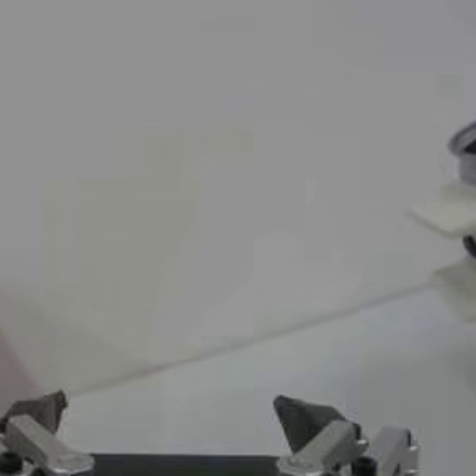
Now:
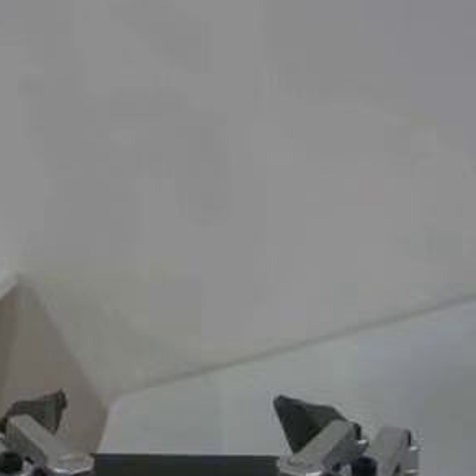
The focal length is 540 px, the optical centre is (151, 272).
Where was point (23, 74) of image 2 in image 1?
out of view
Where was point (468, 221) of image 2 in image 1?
[398, 220]
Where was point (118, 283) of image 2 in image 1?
[61, 285]
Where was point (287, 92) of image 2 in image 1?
[223, 95]
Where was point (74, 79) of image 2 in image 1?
[12, 80]
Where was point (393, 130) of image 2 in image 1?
[325, 132]
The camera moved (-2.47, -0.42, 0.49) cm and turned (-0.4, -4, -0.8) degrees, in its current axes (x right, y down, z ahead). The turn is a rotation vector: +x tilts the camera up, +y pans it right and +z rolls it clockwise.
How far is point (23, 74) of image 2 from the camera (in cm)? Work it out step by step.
In image 1: out of view, so can't triangulate
Depth by eye: about 62.5 cm
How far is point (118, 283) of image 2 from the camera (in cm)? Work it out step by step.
In image 1: (61, 285)
Lens distortion: small
Without the rotation = (61, 285) rotated by (0.4, 4, 0.8) degrees = (99, 280)
Disparity in x = 99 - 118 = -19 px
Pixels from centre = 99 - 151 = -52 px
Depth = (focal length * move right - pixels from centre * move ahead) / disparity = (540 * (-2.47) - (-52) * 0.49) / (-19) = (-1333.8 - (-25.48)) / (-19) = -1308.32 / (-19) = 68.9 cm
